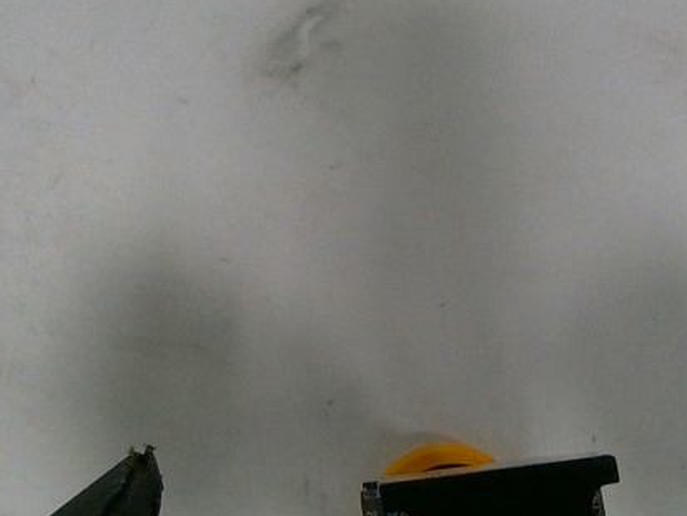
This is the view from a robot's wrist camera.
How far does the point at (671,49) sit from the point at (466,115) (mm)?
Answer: Roughly 63 millimetres in a straight line.
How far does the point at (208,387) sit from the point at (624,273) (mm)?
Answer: Roughly 111 millimetres in a straight line.
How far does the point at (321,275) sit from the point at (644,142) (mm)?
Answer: Roughly 96 millimetres in a straight line.
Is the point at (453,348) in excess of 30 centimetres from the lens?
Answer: no
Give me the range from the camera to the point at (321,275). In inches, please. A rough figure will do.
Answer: About 7 inches.
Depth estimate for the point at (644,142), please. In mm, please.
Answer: The depth is 183 millimetres.
